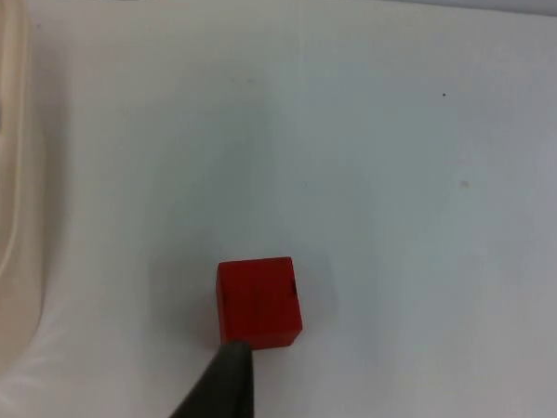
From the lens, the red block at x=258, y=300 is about 35.4 cm away.
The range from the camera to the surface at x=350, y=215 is 45.1 cm.
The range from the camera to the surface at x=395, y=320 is 41.4 cm.
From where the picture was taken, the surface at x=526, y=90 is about 53.9 cm away.
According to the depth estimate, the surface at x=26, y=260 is 34.1 cm from the camera.
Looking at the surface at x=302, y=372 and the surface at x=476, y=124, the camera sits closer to the surface at x=302, y=372.
